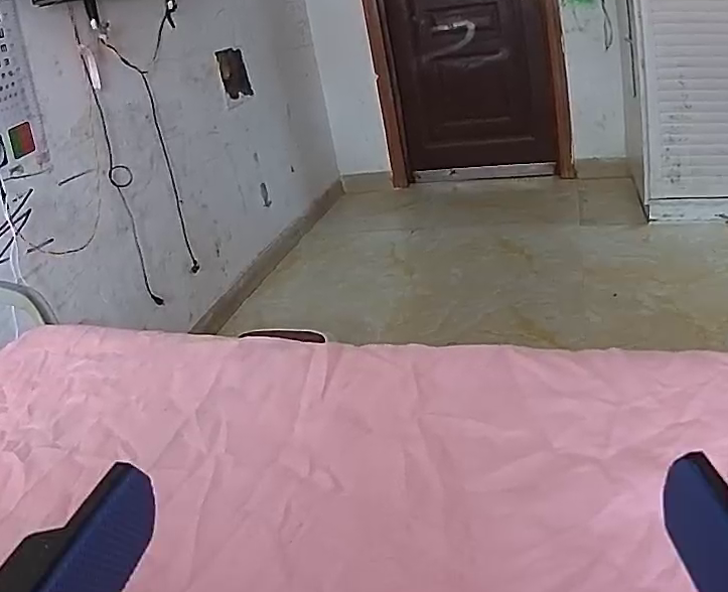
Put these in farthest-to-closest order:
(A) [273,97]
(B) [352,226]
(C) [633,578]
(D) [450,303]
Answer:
(B) [352,226] > (A) [273,97] > (D) [450,303] > (C) [633,578]

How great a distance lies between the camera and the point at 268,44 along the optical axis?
94.53 inches

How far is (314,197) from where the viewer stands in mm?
2831

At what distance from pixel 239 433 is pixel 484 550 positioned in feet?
0.469

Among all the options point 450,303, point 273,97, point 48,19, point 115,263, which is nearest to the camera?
point 48,19

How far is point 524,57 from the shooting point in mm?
2630

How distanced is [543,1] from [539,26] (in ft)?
0.410

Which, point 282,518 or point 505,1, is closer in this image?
point 282,518

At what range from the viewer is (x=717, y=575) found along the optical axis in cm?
7.8

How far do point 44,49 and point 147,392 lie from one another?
1.312 meters

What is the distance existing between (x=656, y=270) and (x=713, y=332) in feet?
1.343

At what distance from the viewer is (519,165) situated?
9.399 feet

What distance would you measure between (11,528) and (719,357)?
1.188 ft

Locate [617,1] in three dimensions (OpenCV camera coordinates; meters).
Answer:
(1.003, -1.189, 2.134)

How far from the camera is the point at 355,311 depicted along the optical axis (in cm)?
202.3

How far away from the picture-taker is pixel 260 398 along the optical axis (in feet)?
1.074

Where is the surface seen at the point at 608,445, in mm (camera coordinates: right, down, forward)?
(102, 63, 241)

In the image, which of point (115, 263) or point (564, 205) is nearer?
point (115, 263)

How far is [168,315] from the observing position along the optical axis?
1.790m

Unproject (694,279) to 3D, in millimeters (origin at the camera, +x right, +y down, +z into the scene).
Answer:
(1042, -52, 1762)

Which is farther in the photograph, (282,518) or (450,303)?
(450,303)

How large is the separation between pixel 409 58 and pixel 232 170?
1.154m

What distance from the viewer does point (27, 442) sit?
0.324 m
